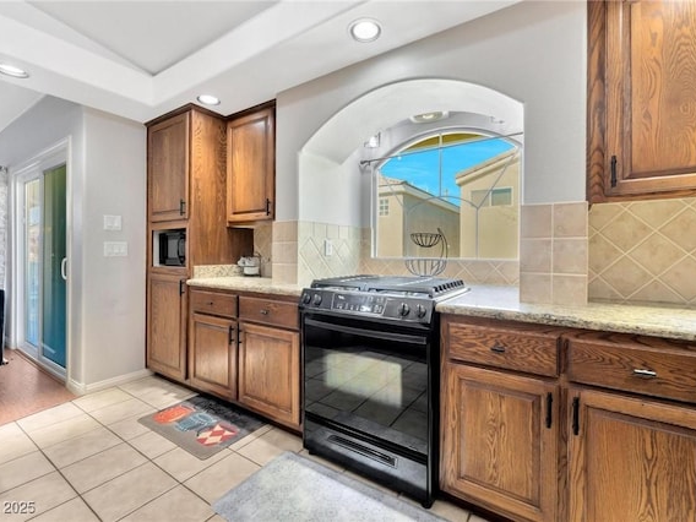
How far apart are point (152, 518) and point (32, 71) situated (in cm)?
266

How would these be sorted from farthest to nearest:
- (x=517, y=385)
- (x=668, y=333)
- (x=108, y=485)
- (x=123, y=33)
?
(x=123, y=33) → (x=108, y=485) → (x=517, y=385) → (x=668, y=333)

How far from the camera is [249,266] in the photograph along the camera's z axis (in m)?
3.06

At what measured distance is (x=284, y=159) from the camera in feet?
8.00

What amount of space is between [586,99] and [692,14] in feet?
1.37

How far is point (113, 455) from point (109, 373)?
3.86 feet

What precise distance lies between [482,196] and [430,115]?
0.74 metres

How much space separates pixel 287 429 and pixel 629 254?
7.17ft

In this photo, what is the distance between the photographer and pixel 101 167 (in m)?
2.84

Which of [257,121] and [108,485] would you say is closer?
[108,485]

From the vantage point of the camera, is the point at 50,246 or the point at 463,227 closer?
the point at 463,227

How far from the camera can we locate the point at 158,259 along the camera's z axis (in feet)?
10.3

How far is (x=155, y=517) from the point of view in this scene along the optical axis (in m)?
1.50

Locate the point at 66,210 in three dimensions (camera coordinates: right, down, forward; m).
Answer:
(-2.44, -0.44, 3.01)

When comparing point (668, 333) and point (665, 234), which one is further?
point (665, 234)

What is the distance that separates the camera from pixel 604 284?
1687mm

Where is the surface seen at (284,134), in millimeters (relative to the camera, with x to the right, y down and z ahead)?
(-451, -913, 2442)

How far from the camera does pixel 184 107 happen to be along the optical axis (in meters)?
2.76

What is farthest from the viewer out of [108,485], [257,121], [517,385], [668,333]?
[257,121]

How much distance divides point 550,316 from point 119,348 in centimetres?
328

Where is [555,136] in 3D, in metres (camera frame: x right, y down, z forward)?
(0.94, -0.56, 1.49)

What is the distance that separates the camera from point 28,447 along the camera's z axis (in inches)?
80.6

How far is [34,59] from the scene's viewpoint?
2.09 m
